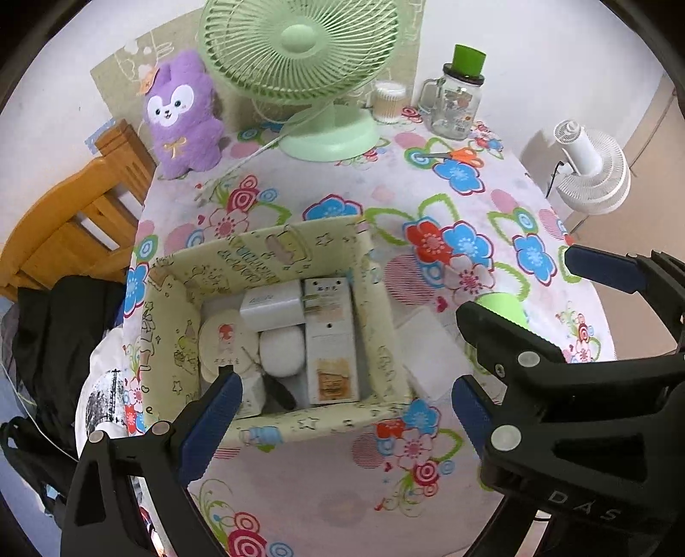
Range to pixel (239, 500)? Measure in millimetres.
199 mm
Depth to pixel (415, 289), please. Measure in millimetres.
284 mm
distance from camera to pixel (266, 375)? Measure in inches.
9.1 in
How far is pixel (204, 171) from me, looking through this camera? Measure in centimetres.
37.1 cm
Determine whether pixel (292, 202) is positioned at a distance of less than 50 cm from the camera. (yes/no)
yes
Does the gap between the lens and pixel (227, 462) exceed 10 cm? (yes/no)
yes
